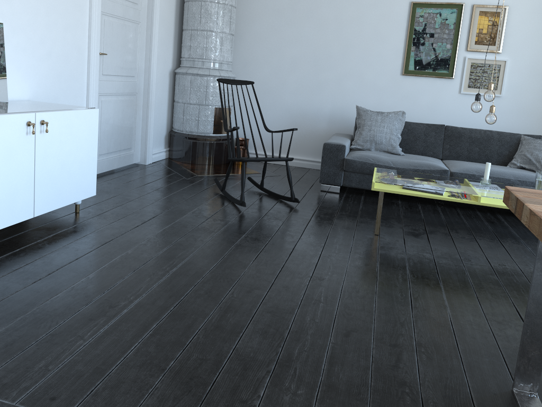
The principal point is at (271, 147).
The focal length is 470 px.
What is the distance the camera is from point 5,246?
8.41ft

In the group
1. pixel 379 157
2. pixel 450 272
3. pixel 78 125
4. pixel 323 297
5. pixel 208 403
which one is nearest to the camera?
pixel 208 403

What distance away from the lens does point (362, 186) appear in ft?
14.6

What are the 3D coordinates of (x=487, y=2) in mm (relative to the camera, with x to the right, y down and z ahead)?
(2343, -1570, 5037)

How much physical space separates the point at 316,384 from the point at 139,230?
173cm

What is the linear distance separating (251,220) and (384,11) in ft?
10.3

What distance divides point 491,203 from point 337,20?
10.1ft

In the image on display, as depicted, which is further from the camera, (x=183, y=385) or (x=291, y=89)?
(x=291, y=89)

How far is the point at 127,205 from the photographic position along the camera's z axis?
3510 millimetres

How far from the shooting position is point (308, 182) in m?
4.91

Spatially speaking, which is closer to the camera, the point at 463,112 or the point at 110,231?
the point at 110,231

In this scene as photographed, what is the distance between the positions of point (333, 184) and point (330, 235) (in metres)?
1.31

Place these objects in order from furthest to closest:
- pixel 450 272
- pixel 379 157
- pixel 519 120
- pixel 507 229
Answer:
pixel 519 120 → pixel 379 157 → pixel 507 229 → pixel 450 272

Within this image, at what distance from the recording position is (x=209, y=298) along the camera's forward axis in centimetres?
218

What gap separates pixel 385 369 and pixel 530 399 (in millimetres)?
492

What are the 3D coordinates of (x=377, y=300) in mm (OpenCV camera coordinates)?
(529, 755, 2313)

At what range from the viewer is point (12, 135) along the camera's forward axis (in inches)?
98.0

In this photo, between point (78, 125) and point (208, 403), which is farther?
point (78, 125)

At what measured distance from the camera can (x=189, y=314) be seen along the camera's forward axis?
2018mm

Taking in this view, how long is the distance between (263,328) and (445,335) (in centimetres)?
80

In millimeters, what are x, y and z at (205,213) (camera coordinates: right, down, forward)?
(-490, 493, 3490)

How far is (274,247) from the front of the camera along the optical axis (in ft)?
9.55

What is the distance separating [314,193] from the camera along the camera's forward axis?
4.43 m
